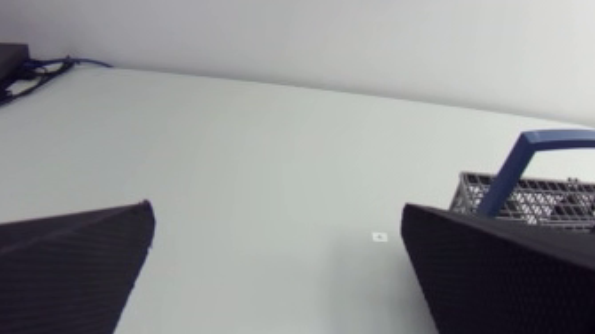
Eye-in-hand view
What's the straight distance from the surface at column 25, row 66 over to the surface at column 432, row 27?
approximately 80.9 centimetres
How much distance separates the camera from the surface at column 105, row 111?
approximately 60.3 centimetres
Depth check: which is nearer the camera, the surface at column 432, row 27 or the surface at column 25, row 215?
the surface at column 25, row 215
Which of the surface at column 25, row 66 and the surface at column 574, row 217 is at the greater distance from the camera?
the surface at column 25, row 66
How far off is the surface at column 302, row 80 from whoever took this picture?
approximately 77.0 centimetres
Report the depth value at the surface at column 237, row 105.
approximately 66.9 centimetres
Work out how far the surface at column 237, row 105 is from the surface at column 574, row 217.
approximately 53.1 centimetres
